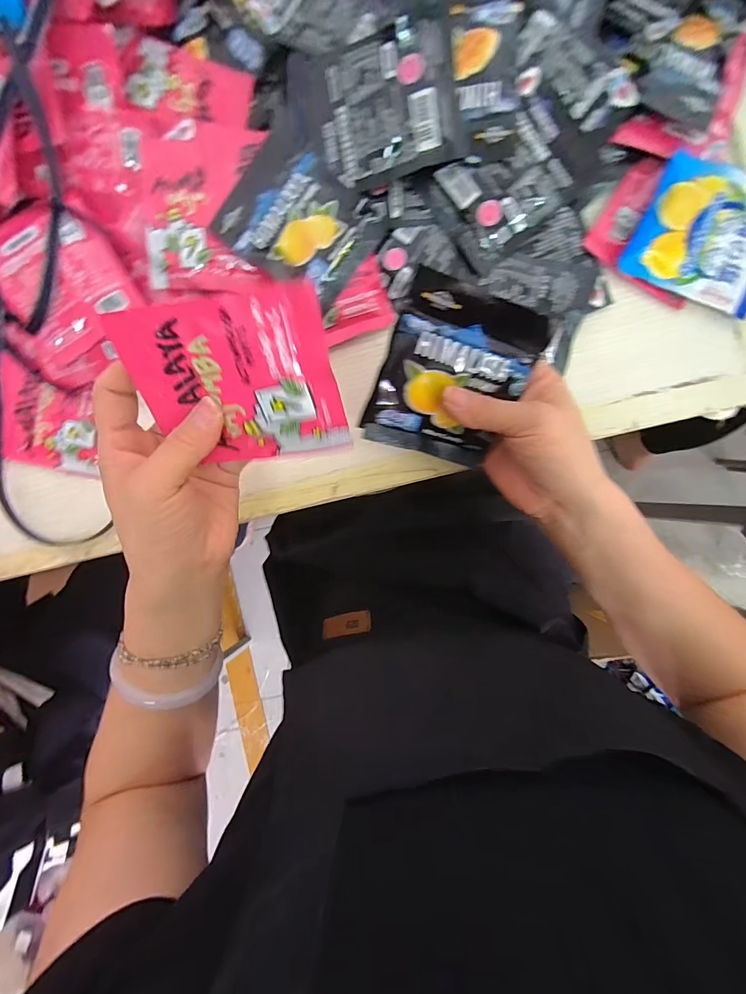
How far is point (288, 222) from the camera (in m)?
0.29
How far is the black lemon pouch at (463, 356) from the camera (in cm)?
25.2
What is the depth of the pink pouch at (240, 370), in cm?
20.5
